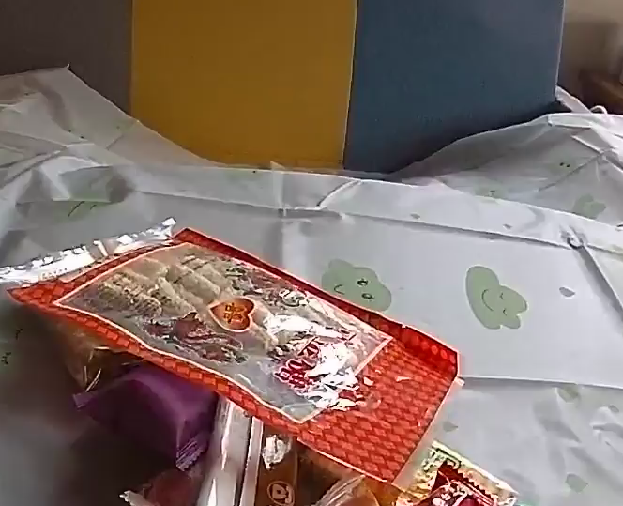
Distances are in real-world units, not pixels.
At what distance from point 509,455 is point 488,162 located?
727mm

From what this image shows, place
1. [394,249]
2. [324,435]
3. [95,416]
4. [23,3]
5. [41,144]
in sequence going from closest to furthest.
[324,435] → [95,416] → [394,249] → [41,144] → [23,3]

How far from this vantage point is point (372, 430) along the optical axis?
220 millimetres

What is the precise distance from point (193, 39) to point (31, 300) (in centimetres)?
78.9

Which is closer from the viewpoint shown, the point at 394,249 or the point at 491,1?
the point at 394,249

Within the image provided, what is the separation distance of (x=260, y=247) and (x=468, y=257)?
0.15 metres

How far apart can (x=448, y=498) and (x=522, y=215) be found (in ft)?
1.14

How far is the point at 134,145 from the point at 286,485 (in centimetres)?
72.6

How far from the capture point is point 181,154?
91.6cm

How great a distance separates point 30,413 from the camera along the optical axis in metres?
0.25

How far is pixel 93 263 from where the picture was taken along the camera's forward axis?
29.4 centimetres

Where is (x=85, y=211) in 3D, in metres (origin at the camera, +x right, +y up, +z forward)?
(-0.167, 0.037, 0.412)

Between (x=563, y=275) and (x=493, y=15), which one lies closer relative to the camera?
(x=563, y=275)

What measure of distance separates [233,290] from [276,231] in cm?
12.6

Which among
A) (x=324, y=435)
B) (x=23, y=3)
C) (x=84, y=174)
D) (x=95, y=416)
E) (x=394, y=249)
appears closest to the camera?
(x=324, y=435)

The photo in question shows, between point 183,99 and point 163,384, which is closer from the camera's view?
point 163,384

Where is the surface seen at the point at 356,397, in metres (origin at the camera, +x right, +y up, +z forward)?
(0.020, -0.062, 0.244)

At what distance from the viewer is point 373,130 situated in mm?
991

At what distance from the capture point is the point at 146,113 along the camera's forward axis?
974mm

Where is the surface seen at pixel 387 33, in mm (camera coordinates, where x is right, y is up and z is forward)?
(132, 379, 931)

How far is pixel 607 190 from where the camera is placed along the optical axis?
717 mm

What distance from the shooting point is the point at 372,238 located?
42.3 cm

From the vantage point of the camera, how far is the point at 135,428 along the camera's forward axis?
9.00 inches
